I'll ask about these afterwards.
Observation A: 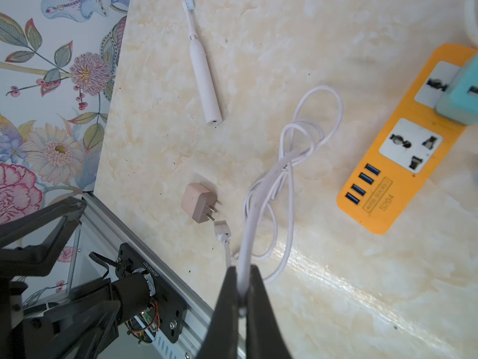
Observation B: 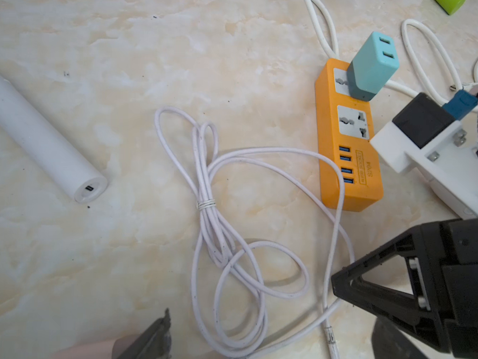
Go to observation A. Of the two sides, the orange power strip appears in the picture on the right.
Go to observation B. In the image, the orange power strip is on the right.
